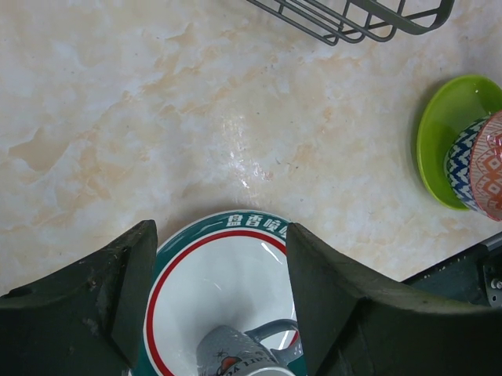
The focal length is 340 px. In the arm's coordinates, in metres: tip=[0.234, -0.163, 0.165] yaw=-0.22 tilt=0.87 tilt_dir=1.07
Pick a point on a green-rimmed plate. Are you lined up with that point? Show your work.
Green-rimmed plate: at (471, 97)
Going straight down, the gripper lands at: (163, 202)
Gap right in the picture ≈ 0.349 m
Gap up in the picture ≈ 0.112 m
Picture right, in the arm's axes = (cos(yaw), sin(yaw)) = (cos(-0.22), sin(-0.22)) = (0.976, -0.218)
Picture up, in the arm's axes = (-sin(yaw), cos(yaw)) = (0.218, 0.976)
Move = gap right · picture right + gap up · picture up = 0.349 · (0.976, -0.218) + 0.112 · (0.218, 0.976) = (0.365, 0.033) m
Target = tip + move = (0.234, -0.163) + (0.365, 0.033) = (0.599, -0.130) m
Distance to move = √(0.365² + 0.033²) = 0.366 m
Lined up (within 0.02 m)? 0.366 ≥ 0.02, so no
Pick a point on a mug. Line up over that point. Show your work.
Mug: at (496, 154)
Going straight down, the gripper lands at: (163, 202)
Gap right in the picture ≈ 0.322 m
Gap up in the picture ≈ 0.043 m
Picture right, in the arm's axes = (cos(yaw), sin(yaw)) = (cos(-0.22), sin(-0.22)) = (0.976, -0.218)
Picture up, in the arm's axes = (-sin(yaw), cos(yaw)) = (0.218, 0.976)
Move = gap right · picture right + gap up · picture up = 0.322 · (0.976, -0.218) + 0.043 · (0.218, 0.976) = (0.324, -0.028) m
Target = tip + move = (0.234, -0.163) + (0.324, -0.028) = (0.558, -0.191) m
Distance to move = √(0.324² + (-0.028)²) = 0.325 m
Lined up before moving (within 0.02 m)? 0.325 ≥ 0.02, so no
